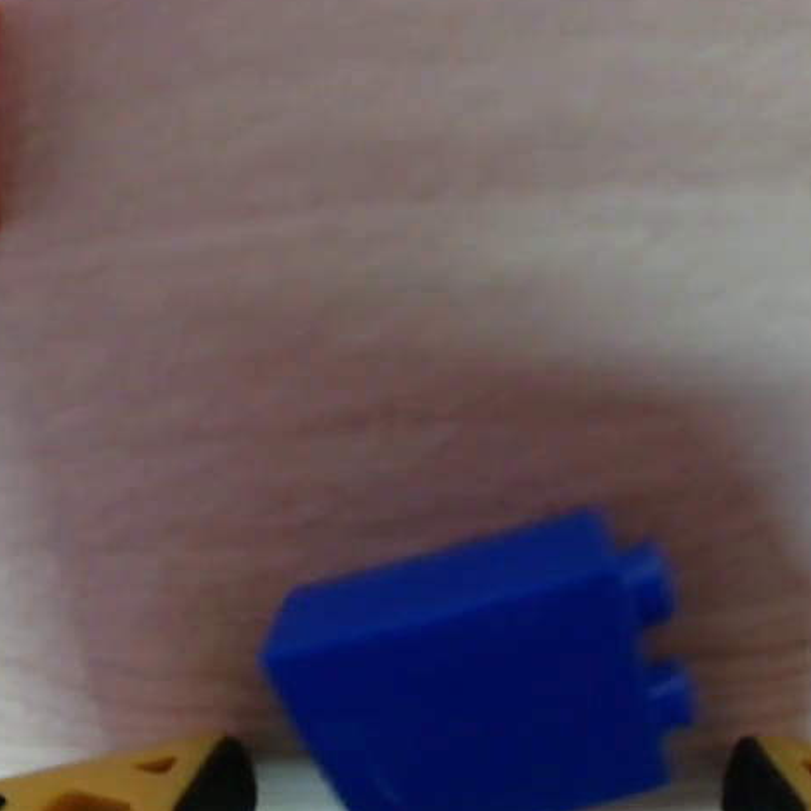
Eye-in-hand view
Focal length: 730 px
wrist frame vert delta from the gripper axis to the blue brick located at column 477, row 674: Up by 3.0 centimetres
side offset from the gripper to the blue brick located at column 477, row 674: Left by 0.3 centimetres
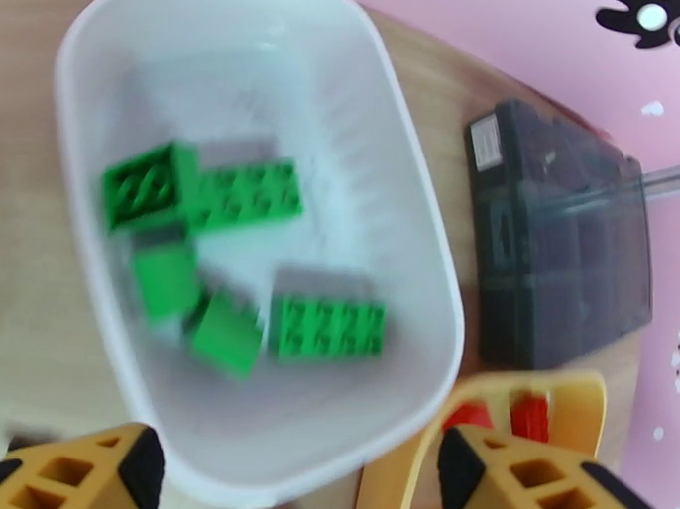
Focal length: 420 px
wrist frame vert delta from the gripper axis to the white tray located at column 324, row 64: Up by 7.3 centimetres
side offset from the gripper to the white tray: Right by 1.5 centimetres
